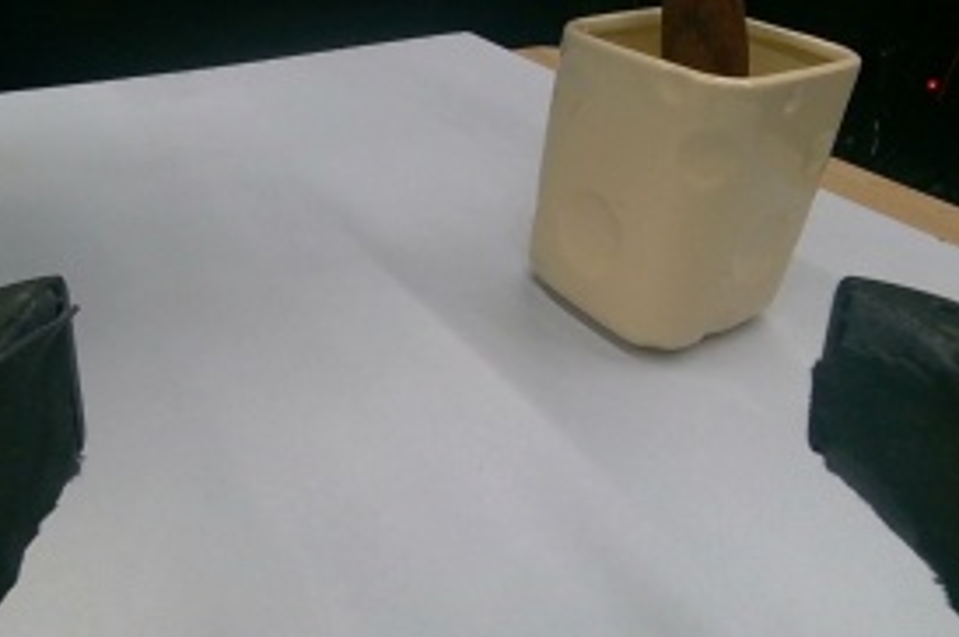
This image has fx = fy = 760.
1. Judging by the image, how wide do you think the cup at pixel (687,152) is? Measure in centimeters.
9.6 cm
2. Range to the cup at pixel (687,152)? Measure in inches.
I'd estimate 9.5 in.
